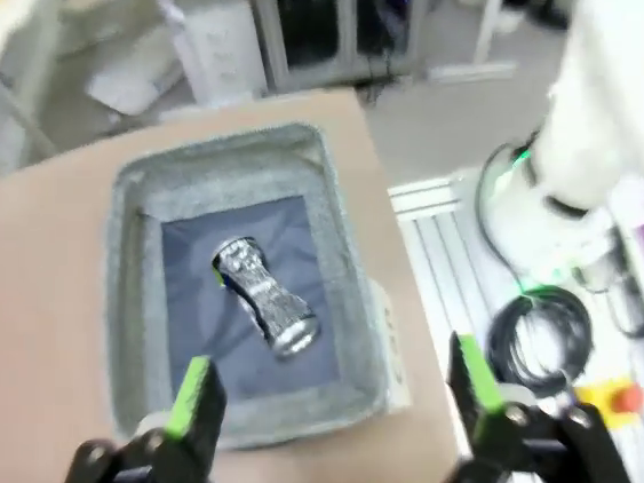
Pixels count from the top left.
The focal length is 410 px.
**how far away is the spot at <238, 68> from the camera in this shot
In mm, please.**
1547 mm

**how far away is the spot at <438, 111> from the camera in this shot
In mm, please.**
1645 mm

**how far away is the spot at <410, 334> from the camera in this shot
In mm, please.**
385 mm

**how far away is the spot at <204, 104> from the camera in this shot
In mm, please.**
1656 mm

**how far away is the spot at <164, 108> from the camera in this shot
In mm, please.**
1703 mm

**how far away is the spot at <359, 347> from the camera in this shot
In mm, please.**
369 mm

